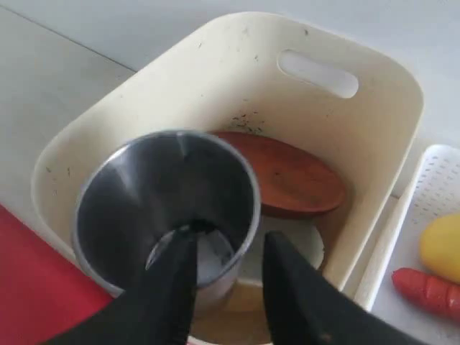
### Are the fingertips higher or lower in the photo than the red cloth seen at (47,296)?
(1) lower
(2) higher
(2)

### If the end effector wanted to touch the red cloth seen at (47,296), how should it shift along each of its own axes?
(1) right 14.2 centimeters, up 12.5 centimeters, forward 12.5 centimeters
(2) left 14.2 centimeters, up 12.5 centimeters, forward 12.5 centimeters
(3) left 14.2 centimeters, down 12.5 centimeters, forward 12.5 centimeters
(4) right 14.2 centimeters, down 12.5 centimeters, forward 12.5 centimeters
(3)

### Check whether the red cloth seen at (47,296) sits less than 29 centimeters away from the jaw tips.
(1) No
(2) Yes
(2)

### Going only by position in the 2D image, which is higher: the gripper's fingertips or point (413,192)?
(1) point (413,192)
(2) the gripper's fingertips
(1)

